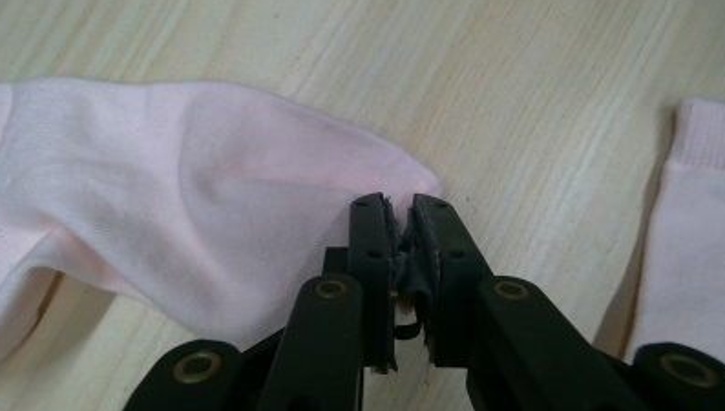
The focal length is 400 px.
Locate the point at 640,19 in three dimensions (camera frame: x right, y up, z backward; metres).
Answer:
(0.087, 0.058, -0.123)

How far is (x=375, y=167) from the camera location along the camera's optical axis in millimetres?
114

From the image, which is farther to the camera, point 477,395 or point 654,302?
point 654,302

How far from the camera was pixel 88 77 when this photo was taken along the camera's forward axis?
0.127 meters

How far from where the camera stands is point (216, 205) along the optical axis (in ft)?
0.377

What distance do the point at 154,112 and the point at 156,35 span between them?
0.027 meters

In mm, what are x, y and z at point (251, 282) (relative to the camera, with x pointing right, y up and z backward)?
(-31, -22, -112)

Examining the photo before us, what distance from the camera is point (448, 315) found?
7.6 cm

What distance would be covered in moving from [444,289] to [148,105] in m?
0.106

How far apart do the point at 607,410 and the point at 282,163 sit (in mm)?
96

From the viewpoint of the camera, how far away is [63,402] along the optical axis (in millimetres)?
113

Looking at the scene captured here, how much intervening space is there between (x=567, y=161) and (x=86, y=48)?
0.155m

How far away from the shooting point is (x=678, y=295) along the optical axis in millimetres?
107

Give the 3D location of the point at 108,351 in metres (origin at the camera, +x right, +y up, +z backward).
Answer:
(-0.074, -0.043, -0.115)

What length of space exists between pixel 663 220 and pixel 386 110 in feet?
0.280

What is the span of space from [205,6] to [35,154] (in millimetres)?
68

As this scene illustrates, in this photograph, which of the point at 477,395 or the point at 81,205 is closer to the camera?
the point at 477,395

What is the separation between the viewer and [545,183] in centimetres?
11.7

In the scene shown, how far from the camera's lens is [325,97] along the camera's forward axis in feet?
0.404

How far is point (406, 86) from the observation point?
4.82 inches

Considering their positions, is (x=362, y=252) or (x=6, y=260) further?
(x=6, y=260)
